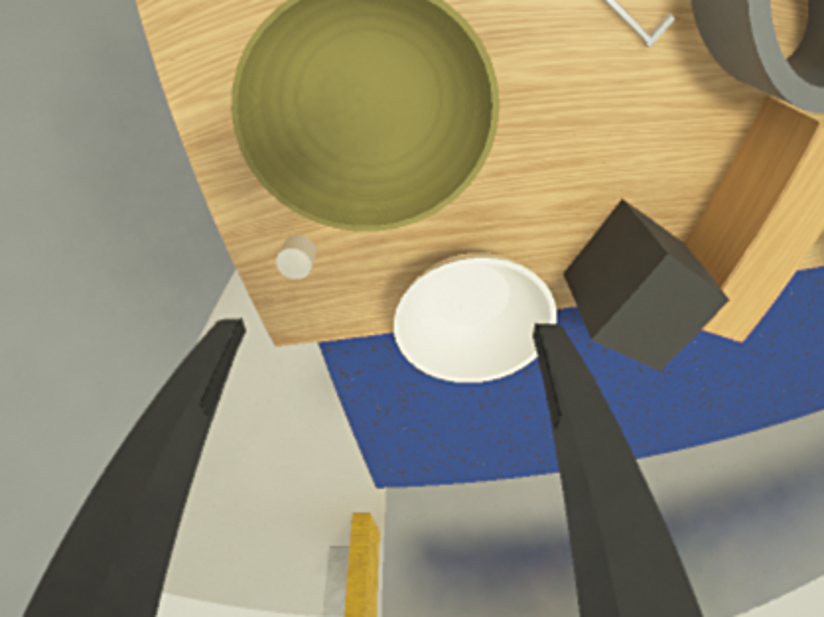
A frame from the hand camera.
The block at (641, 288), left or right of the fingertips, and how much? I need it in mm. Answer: 111 mm to the right
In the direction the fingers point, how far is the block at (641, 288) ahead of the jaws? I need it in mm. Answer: 84 mm
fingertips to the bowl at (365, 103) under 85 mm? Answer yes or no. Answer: no
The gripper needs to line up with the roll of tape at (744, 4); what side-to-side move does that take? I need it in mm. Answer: 140 mm to the right
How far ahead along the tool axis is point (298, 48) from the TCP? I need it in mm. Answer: 126 mm
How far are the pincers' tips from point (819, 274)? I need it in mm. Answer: 368 mm
